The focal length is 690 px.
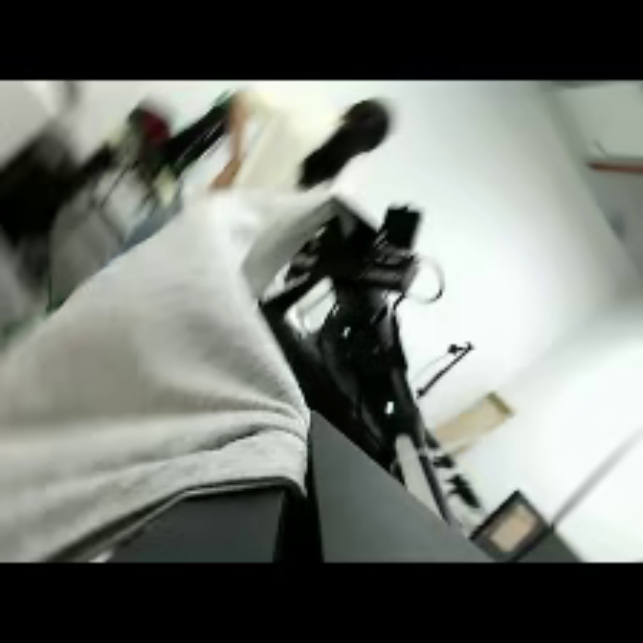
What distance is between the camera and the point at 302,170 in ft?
7.503

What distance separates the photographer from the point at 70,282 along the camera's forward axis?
3.236 m

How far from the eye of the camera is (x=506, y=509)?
5.051 ft

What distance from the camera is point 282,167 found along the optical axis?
226.5 cm

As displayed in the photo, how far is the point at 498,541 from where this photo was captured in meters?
1.545
